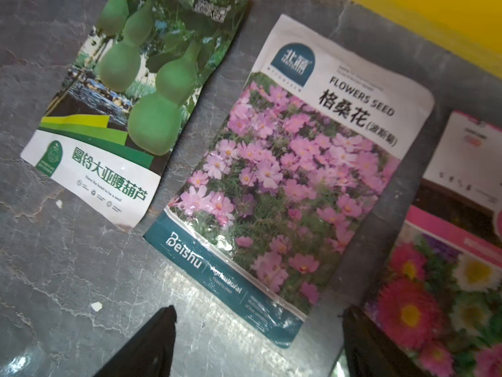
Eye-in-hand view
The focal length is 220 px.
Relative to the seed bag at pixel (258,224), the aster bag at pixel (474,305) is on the right in the image.
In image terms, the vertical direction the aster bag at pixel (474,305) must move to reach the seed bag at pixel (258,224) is up.
